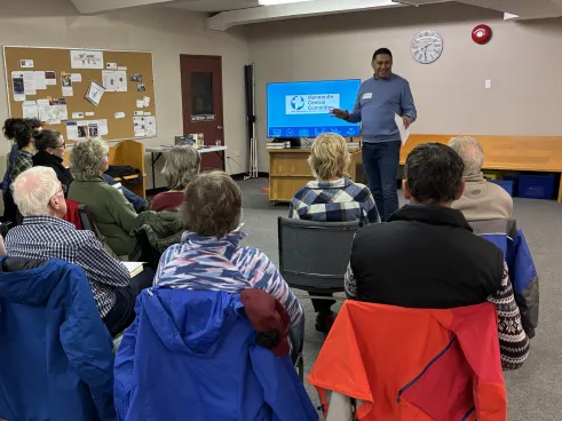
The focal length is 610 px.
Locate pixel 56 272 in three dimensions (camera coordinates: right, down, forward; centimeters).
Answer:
(-66, 19, 175)

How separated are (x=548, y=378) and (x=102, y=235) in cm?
228

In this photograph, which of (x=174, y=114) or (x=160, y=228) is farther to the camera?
(x=174, y=114)

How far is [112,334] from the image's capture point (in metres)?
2.16

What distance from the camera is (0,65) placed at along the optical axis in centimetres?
613

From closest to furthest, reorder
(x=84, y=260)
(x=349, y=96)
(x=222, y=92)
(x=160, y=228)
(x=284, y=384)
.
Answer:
(x=284, y=384)
(x=84, y=260)
(x=160, y=228)
(x=349, y=96)
(x=222, y=92)

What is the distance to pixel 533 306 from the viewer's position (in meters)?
2.09

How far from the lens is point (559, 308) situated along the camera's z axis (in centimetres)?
375

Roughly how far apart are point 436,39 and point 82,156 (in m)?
6.07

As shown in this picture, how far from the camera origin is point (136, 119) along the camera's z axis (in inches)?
302

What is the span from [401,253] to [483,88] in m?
6.94

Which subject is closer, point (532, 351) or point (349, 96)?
point (532, 351)

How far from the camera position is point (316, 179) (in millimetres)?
3139

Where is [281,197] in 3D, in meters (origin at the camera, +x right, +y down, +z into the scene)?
(0.00, -0.15, 7.08)

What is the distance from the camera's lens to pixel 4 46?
6126 mm

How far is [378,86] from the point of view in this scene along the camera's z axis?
523 centimetres

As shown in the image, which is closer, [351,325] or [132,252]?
[351,325]

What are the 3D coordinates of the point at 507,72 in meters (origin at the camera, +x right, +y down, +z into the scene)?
(2.81, -1.72, 7.82)

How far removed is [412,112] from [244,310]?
402 centimetres

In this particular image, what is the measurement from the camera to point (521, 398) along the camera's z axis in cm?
268

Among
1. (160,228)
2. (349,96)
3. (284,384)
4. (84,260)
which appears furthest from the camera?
(349,96)

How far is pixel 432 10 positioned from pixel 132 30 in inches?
152

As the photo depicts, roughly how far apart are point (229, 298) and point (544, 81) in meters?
7.19
